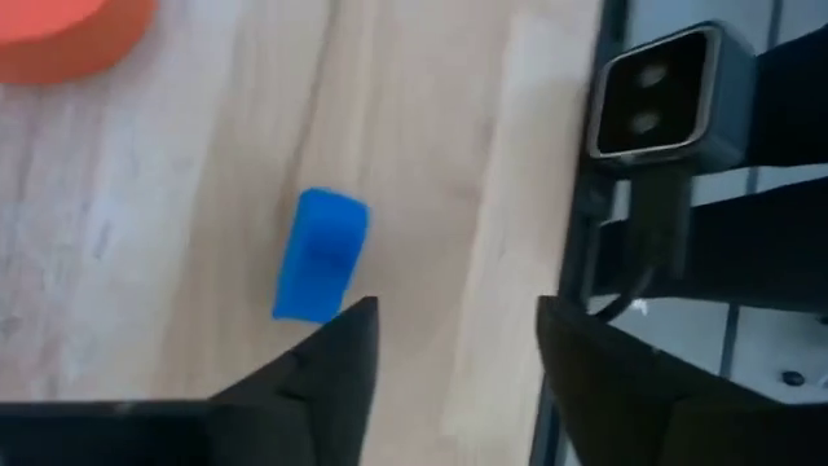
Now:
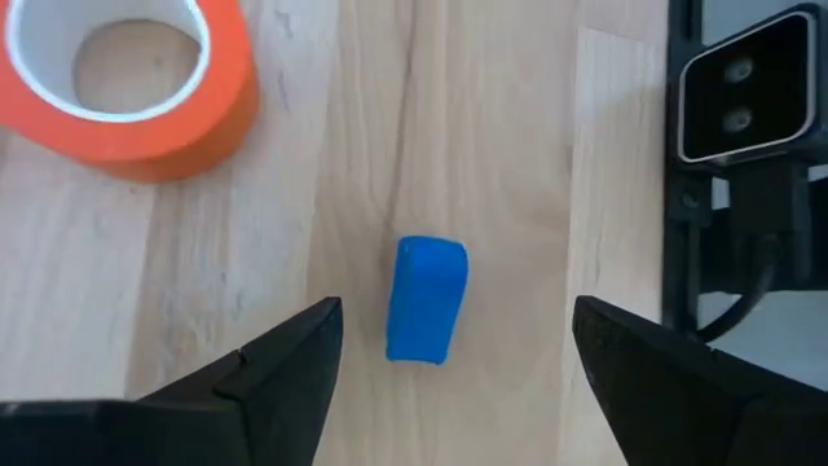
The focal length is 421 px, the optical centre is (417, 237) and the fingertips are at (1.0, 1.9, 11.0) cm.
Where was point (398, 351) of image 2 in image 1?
[285, 310]
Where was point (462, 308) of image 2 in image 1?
[358, 266]
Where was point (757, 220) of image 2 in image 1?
[648, 220]
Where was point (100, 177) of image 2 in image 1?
out of view
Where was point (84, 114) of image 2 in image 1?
out of view
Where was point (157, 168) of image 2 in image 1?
[5, 63]
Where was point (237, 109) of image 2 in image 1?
[120, 8]
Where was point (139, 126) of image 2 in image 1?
out of view
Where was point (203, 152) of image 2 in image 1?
[71, 53]
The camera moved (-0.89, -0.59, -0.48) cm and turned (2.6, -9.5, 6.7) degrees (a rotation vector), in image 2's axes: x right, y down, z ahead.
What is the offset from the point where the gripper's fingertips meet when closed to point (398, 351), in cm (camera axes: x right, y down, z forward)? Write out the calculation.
Match in image 1: (285, 310)
Lens distortion: small
Without the rotation = (285, 310) rotated by (-2.6, 9.5, -6.7) degrees = (368, 337)
Shift in x = 368 - 398 = -30 px
Pixels from centre = 368 - 417 = -49 px
Depth = (focal length × move right - pixels from centre × move ahead) / shift = (421 × (-0.89) - (-49) × (-0.48)) / (-30) = (-374.69 - 23.52) / (-30) = -398.21 / (-30) = 13.3 cm
Right of the camera = (x - centre x) × depth / focal length = (398 - 417) × 13.3 / 421 = -0.6 cm
Down from the camera = (y - centre y) × depth / focal length = (351 - 237) × 13.3 / 421 = 3.6 cm
From the fingertips = (right, down, depth) - fingertips = (-0.6, 3.6, 13.3) - (1.0, 1.9, 11.0) = (-1.6, 1.7, 2.3) cm
Is that point where the fingertips would close? no
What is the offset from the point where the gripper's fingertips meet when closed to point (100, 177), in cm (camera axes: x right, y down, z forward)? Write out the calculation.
Match in image 1: out of view, so can't triangulate
Depth by eye ≈ 12.1 cm
Right of the camera ≈ -9.3 cm
Down from the camera ≈ -1.7 cm
From the fingertips = (right, down, depth) - fingertips = (-9.3, -1.7, 12.1) - (1.0, 1.9, 11.0) = (-10.3, -3.6, 1.1) cm
Is that point where the fingertips would close? no
